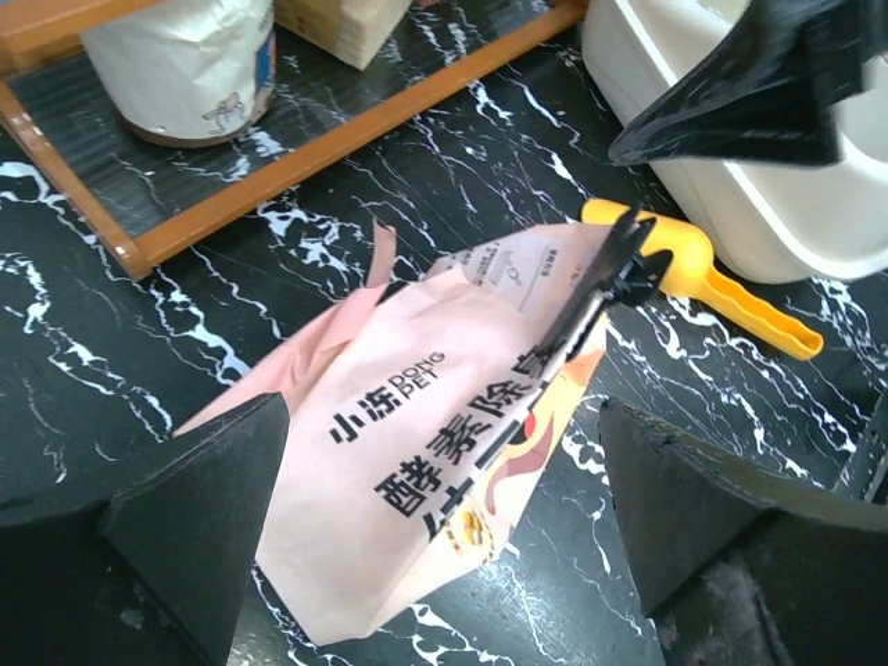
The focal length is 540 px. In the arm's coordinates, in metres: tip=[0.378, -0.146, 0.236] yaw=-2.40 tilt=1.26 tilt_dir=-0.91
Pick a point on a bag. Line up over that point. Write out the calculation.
Bag: pixel (403, 491)
Where the gripper would land: (392, 456)
Gap right in the image ≈ 0.004 m
Gap up in the image ≈ -0.015 m
Image right, in the arm's axes = (cos(yaw), sin(yaw)) = (cos(-2.40), sin(-2.40)) = (-0.737, -0.675)
Image up, in the arm's axes = (-sin(yaw), cos(yaw)) = (0.675, -0.737)
Move = gap right · image right + gap up · image up = 0.004 · (-0.737, -0.675) + (-0.015) · (0.675, -0.737) = (-0.013, 0.008) m
Goal = tip + move = (0.378, -0.146) + (-0.013, 0.008) = (0.365, -0.138) m
Distance to move = √((-0.013)² + 0.008²) = 0.015 m
Already lined up (within 0.02 m)? 0.015 < 0.02, so yes
